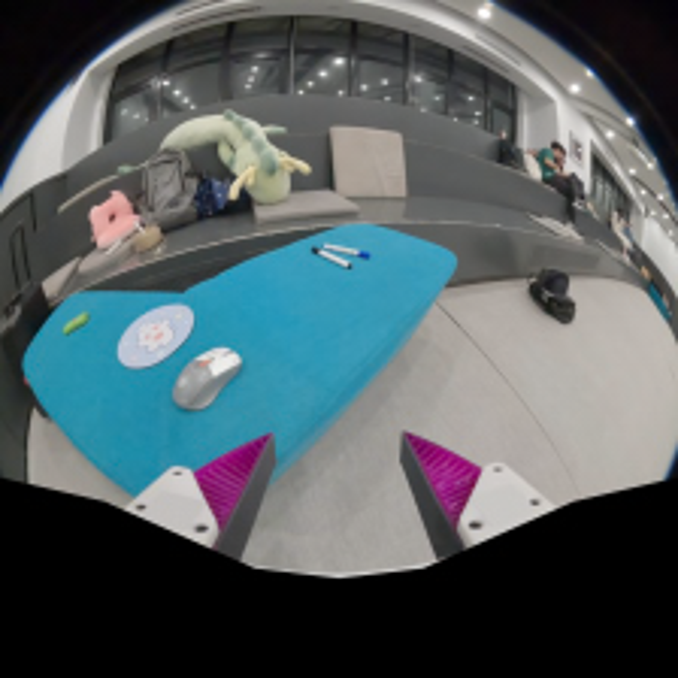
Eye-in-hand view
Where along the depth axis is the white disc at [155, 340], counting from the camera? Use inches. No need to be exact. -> about 18 inches
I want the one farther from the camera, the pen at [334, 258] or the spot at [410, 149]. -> the spot at [410, 149]
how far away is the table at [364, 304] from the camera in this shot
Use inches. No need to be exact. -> about 22 inches
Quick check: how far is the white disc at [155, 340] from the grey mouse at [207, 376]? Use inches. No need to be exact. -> about 8 inches
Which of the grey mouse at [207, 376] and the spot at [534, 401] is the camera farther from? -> the spot at [534, 401]
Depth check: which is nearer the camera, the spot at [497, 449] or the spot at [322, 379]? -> the spot at [322, 379]
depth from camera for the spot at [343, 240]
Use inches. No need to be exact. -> about 33 inches
